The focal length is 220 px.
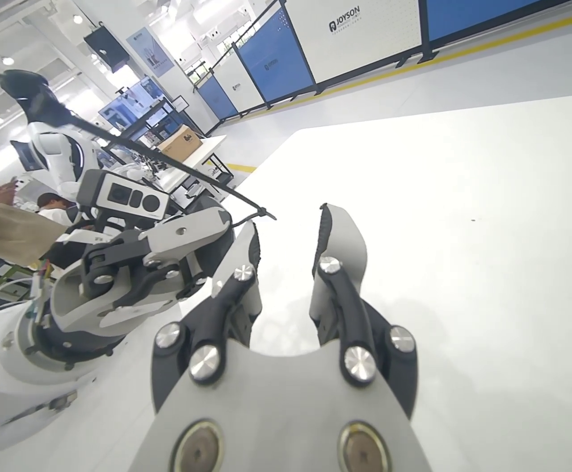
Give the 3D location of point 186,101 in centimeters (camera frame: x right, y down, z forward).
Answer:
(-224.9, -271.5, 435.6)

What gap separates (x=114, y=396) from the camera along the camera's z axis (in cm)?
130.6

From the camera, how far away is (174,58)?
160.24 inches

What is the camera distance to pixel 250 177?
0.62m

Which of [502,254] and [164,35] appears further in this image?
[164,35]

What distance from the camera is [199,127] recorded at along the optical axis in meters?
4.62

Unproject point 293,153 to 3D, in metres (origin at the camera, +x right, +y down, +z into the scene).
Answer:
(0.013, -0.203, 0.569)

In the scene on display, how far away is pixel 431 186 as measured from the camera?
27.6 centimetres

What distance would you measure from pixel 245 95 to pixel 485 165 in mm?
4347

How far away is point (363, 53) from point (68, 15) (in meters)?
5.27

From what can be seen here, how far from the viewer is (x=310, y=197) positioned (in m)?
0.40

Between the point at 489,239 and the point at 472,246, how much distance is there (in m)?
0.02

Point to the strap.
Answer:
[197,175]

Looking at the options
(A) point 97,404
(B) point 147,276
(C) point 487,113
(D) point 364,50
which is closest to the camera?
(B) point 147,276

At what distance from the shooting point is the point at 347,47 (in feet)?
7.04

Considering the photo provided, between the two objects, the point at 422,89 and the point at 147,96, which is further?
the point at 147,96

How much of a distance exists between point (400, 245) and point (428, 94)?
5.840 feet

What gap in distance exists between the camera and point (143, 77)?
403.8cm
